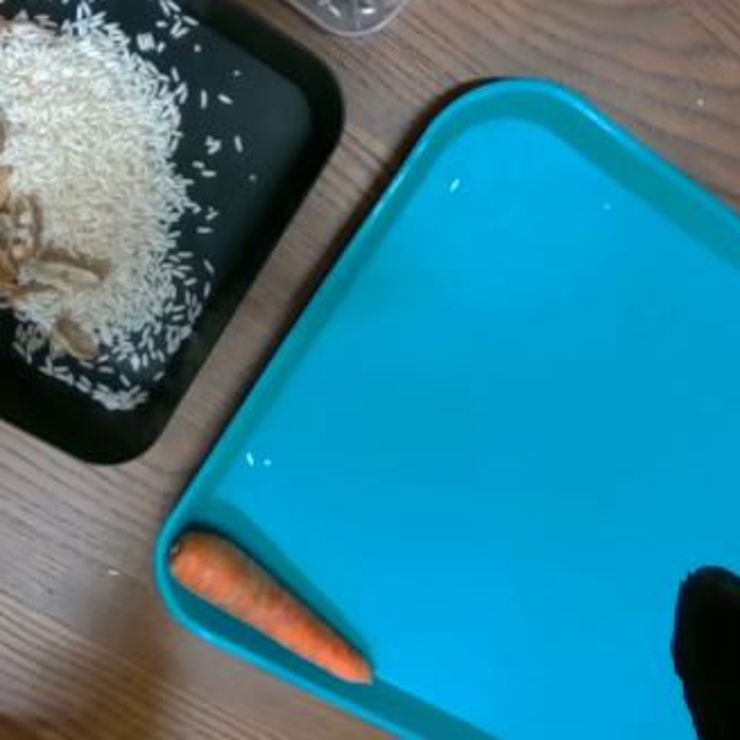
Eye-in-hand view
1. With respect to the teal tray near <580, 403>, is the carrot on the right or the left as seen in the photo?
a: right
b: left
b
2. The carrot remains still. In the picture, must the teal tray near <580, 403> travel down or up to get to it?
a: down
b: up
a
